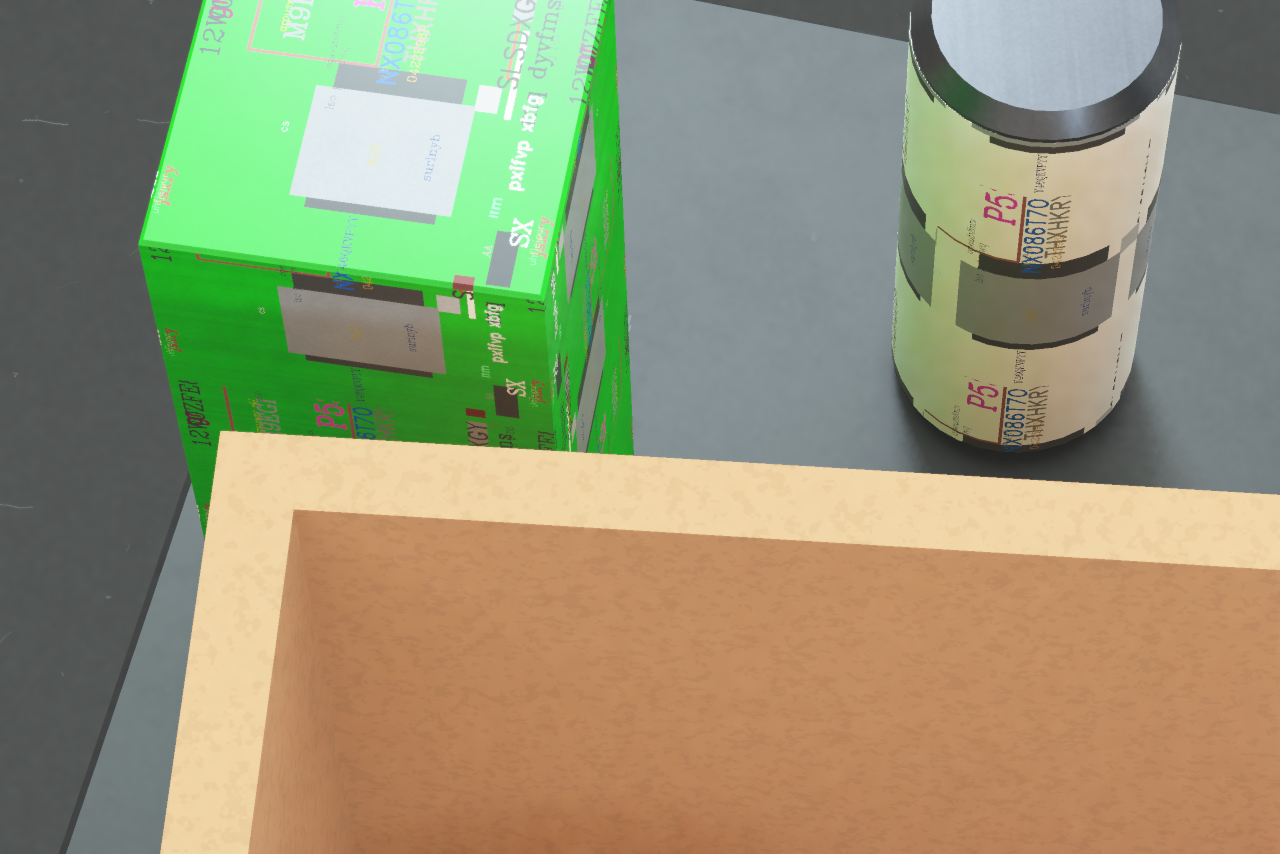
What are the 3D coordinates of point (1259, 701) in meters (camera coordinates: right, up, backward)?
(0.105, -0.046, -0.763)

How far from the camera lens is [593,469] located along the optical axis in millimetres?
732

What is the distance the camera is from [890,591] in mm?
738

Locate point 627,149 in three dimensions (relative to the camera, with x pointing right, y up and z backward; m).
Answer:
(-0.003, 0.063, -1.023)

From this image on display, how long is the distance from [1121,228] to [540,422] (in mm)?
162

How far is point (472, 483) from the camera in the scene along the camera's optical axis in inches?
28.79

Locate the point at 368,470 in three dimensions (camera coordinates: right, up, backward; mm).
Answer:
(-44, -7, -733)

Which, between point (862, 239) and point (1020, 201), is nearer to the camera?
point (1020, 201)

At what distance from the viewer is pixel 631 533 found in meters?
0.728

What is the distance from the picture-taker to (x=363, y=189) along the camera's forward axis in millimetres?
773

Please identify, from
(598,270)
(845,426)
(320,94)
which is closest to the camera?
(320,94)

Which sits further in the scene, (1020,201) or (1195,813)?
(1020,201)

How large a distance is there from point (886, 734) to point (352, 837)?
114 mm

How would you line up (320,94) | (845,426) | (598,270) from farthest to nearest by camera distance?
(845,426) > (598,270) > (320,94)

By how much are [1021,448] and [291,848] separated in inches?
10.68

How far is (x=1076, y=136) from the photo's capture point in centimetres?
86.8

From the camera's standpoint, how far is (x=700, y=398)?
991 mm

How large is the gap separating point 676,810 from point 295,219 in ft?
0.440

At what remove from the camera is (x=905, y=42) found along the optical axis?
1.035 metres

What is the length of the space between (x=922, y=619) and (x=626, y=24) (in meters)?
0.322

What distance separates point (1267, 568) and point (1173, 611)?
2.2cm

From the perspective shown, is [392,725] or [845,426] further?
[845,426]

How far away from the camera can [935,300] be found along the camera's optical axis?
3.074 ft
